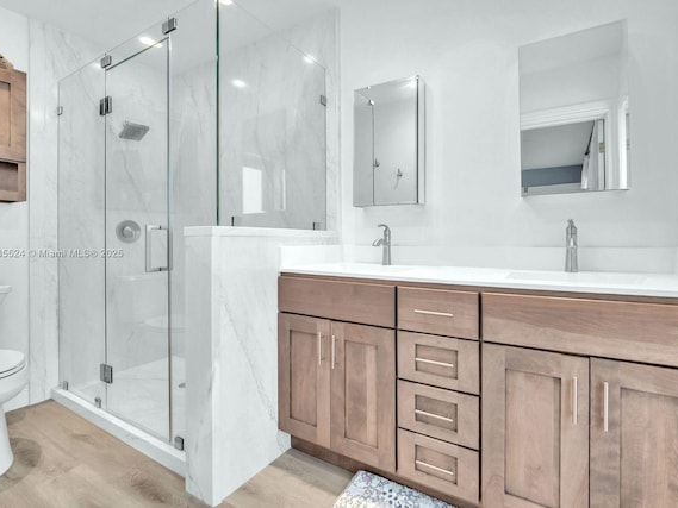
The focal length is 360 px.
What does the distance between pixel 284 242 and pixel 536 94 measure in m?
1.31

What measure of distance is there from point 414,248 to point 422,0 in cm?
128

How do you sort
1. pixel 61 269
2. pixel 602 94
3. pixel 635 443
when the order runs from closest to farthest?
1. pixel 635 443
2. pixel 602 94
3. pixel 61 269

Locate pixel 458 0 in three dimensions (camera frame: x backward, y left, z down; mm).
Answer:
(-1764, -586, -1245)

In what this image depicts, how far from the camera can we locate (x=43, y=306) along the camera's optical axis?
238cm

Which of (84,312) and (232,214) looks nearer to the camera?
(232,214)

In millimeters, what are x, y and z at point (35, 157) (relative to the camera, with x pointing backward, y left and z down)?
(-2318, 1878, -597)

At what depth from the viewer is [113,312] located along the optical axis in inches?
84.2

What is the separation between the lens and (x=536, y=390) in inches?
43.5

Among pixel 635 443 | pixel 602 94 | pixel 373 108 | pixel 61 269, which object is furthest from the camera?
pixel 61 269

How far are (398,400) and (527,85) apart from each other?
4.79ft

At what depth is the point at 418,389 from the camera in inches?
51.8

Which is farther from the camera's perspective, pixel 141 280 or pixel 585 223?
pixel 141 280

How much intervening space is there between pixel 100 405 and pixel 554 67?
2.87 m

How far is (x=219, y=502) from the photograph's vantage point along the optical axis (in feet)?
4.62

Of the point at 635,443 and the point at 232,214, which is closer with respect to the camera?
the point at 635,443

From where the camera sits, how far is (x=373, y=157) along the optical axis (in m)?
1.99

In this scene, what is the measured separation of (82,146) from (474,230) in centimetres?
234

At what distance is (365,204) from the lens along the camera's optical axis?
2023mm

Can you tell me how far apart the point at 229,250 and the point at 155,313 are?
79 centimetres

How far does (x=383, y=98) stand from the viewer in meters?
1.95

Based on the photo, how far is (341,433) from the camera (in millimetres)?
1502

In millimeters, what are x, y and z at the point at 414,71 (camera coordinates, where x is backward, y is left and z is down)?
(-1910, -399, -964)
